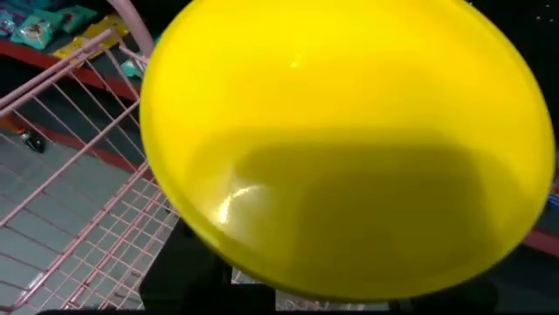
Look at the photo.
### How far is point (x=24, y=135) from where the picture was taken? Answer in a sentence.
From where the picture was taken, point (x=24, y=135) is about 112.1 centimetres away.

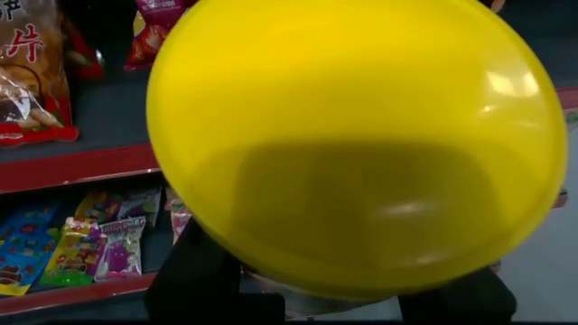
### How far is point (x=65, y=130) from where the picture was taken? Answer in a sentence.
From where the picture was taken, point (x=65, y=130) is about 36.7 centimetres away.

